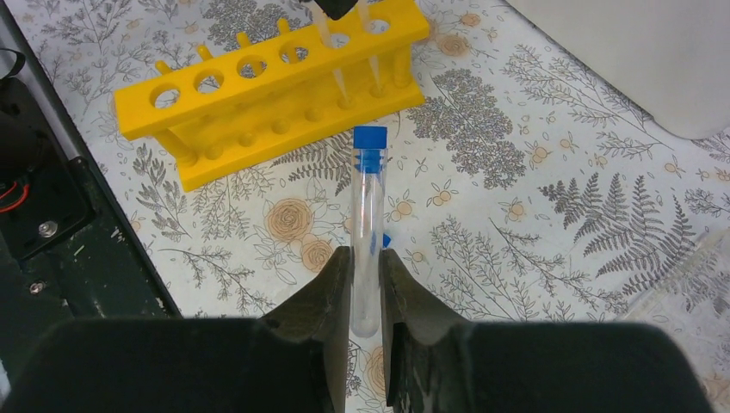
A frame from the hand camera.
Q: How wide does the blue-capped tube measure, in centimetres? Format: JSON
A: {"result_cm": 1.2}
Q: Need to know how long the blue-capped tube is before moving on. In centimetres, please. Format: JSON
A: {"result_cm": 8.3}
